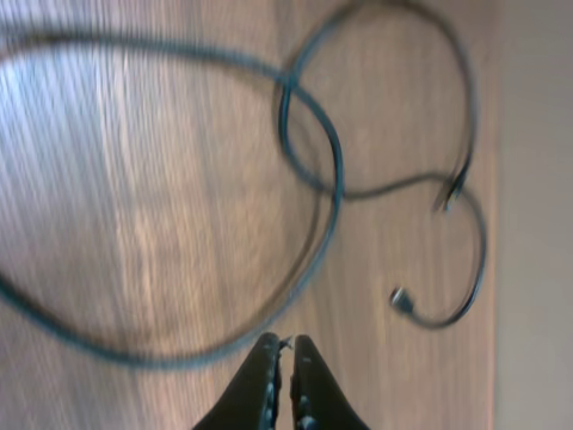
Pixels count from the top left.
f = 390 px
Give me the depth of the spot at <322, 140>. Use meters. 0.266 m.
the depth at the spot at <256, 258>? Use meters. 0.242 m.
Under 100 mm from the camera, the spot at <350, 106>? No.
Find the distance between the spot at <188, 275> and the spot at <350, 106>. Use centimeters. 16.2 cm.
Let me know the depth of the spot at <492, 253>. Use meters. 0.416 m.
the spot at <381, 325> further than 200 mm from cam Yes.
